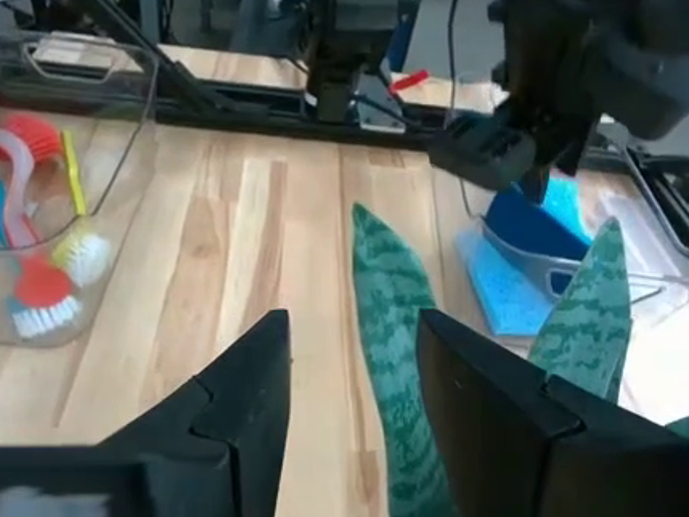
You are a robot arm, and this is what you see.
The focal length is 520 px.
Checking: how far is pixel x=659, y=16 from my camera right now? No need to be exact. about 22 cm
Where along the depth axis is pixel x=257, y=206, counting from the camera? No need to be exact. about 48 cm
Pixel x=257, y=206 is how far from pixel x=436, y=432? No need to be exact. about 41 cm
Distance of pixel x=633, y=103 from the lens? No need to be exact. about 28 cm
